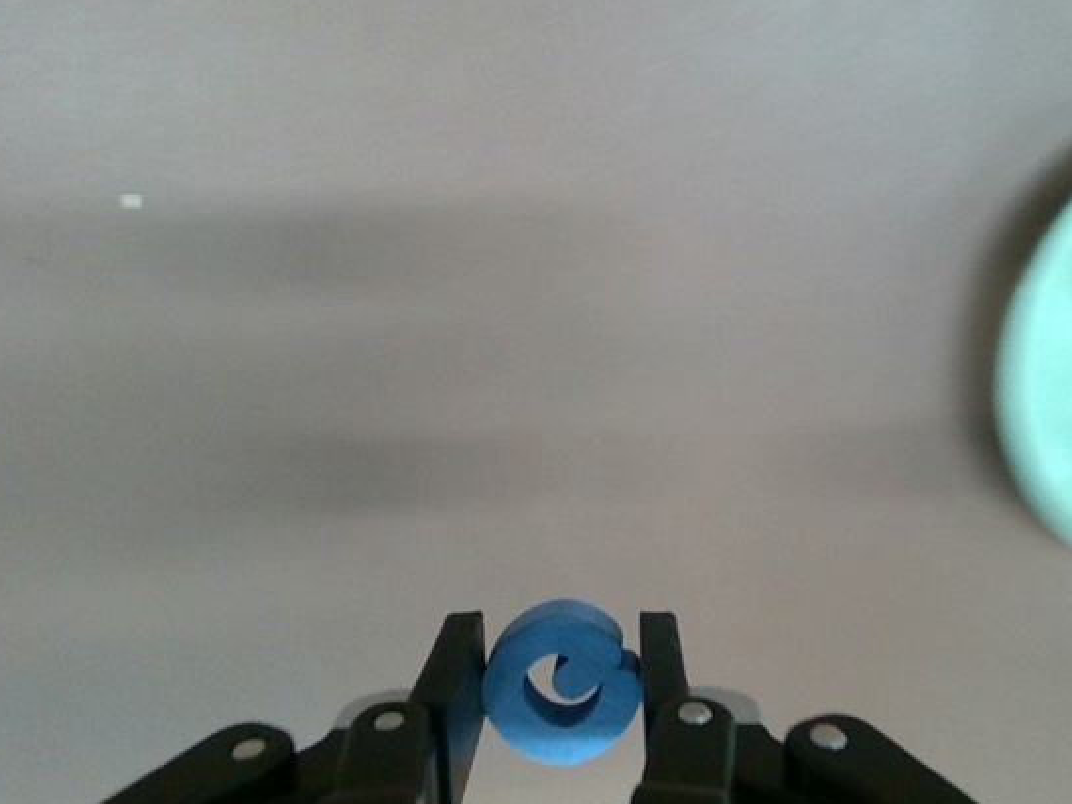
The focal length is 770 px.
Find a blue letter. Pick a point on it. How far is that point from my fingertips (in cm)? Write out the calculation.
Where the fingertips would meet: pixel (559, 651), depth ≈ 16.4 cm
Blue letter: pixel (560, 682), depth ≈ 15.0 cm
Forward = object depth − fingertip depth = 15.0 − 16.4 = -1.4 cm
Right of the fingertips ≈ 0.1 cm
Down from the fingertips ≈ 0.1 cm
Distance = √(forward² + right² + down²) = √((-1.4)² + 0.1² + 0.1²) = 1.4 cm
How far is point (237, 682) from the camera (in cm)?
35.1
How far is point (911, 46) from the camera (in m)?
0.272
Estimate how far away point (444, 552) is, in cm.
33.1
